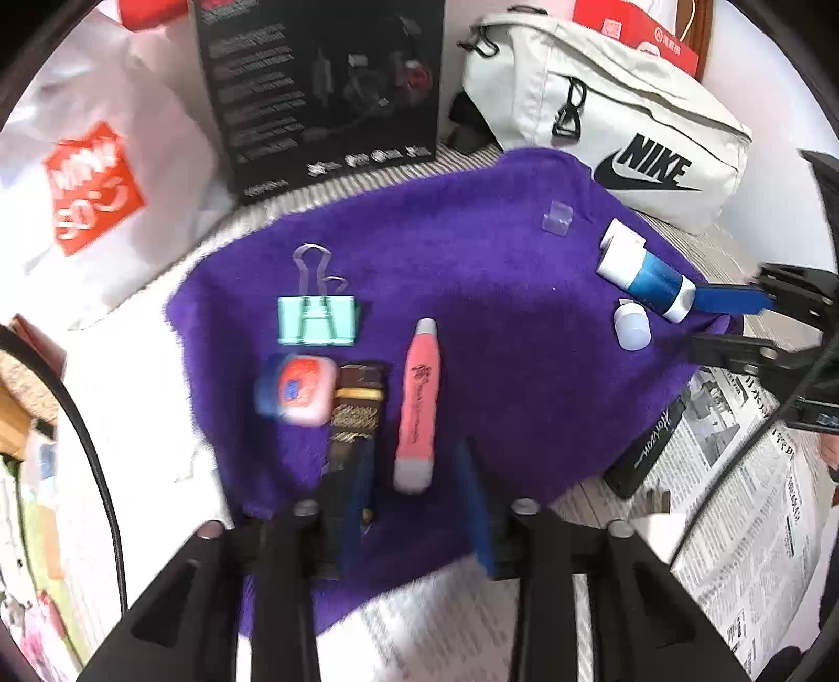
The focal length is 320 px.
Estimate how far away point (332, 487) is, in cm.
8.6
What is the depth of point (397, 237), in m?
0.21
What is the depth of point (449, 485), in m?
0.14
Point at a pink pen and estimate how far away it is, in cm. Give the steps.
Location: (418, 407)
Edge pixels: (401, 404), (436, 408)
Size in pixels = √((436 − 401)² + (408 − 404)²) = 35 px
Physical size ≈ 1.6 cm
Distance = focal length × physical size / size in pixels = 320 × 1.6 / 35 = 14.6 cm
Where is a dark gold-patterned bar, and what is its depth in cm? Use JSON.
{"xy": [357, 404], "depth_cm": 14.5}
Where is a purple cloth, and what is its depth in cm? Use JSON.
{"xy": [472, 273], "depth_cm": 20.1}
